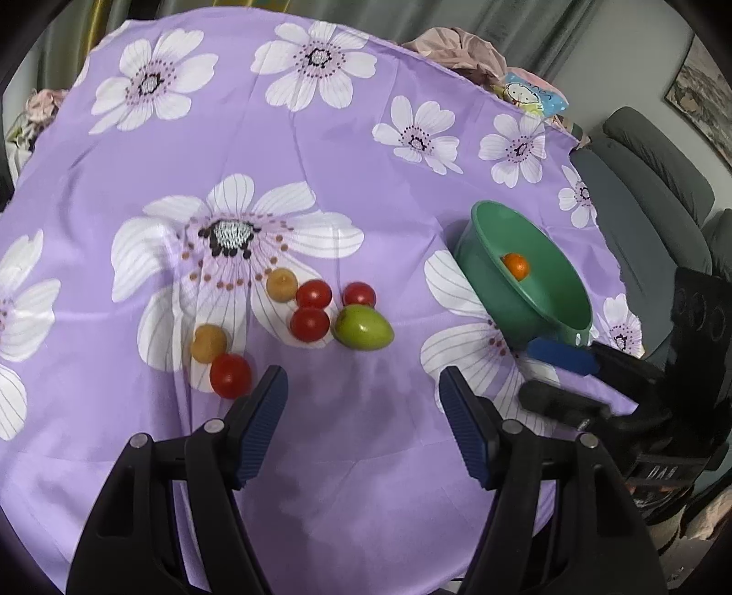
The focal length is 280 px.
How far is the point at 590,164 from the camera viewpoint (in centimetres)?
66.3

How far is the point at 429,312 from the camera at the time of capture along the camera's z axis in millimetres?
261

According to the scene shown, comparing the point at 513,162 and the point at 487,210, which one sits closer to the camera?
the point at 487,210

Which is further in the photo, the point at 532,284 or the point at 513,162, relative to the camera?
the point at 513,162

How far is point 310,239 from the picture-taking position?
0.239m

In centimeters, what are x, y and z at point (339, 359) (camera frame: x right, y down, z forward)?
(-2.1, 4.7, 21.2)

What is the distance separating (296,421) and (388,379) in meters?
0.080

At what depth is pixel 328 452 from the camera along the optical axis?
0.542ft

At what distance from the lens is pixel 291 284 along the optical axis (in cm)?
21.3

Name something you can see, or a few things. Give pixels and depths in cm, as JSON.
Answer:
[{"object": "green oval fruit", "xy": [363, 327], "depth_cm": 20.3}, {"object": "purple flowered tablecloth", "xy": [320, 151], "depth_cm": 39.0}, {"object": "green plastic bowl", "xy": [553, 282], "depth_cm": 35.3}]

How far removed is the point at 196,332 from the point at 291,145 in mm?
326

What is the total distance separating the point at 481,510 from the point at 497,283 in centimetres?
20.1

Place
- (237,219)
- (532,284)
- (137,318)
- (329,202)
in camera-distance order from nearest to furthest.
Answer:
(137,318) < (237,219) < (329,202) < (532,284)

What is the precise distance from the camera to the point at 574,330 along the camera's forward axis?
0.730ft

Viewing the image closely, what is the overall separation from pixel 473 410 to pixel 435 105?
2.242 ft

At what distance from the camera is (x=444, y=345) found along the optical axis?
24.7cm

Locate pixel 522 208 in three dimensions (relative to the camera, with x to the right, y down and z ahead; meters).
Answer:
(0.426, -0.249, 0.659)

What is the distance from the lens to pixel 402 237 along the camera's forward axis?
0.940 ft
